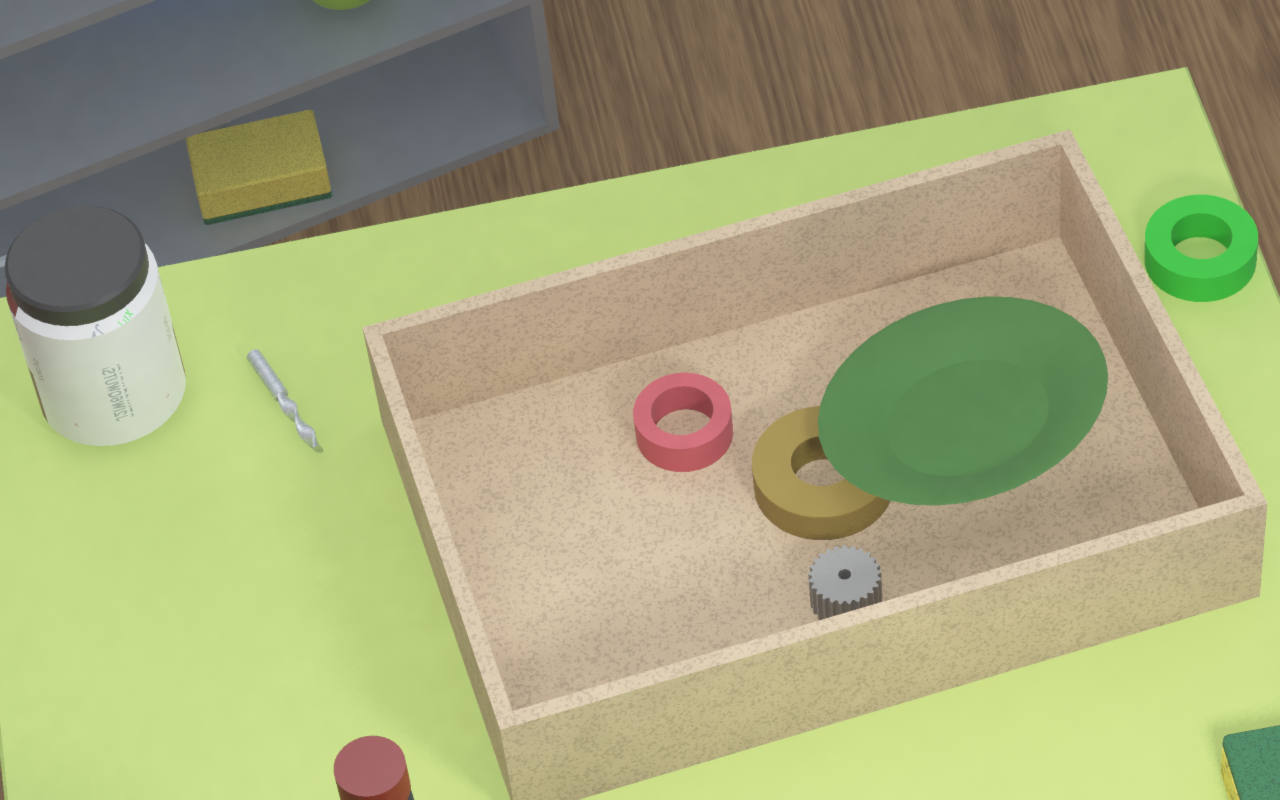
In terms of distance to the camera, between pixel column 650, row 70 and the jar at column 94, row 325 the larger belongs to pixel column 650, row 70.
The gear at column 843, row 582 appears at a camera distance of 1.86 m.
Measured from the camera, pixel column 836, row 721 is 1.84 m away.
